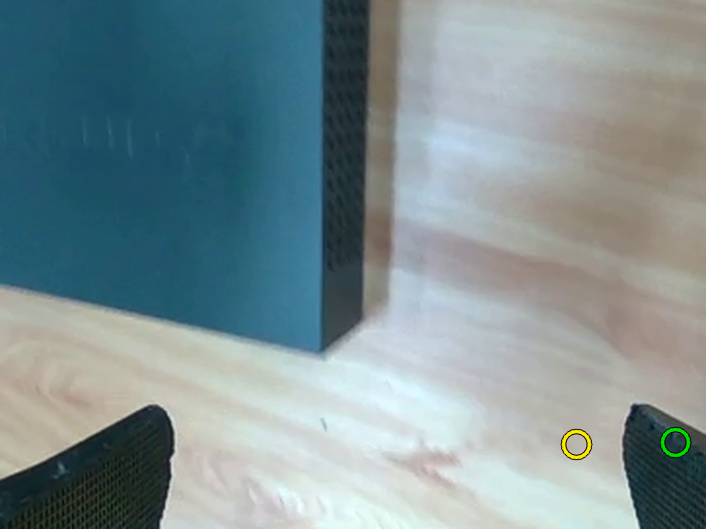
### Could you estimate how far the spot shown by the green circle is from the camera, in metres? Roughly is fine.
0.12

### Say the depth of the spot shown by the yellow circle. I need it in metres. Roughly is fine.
0.19

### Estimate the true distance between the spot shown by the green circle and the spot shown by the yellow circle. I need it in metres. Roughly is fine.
0.08

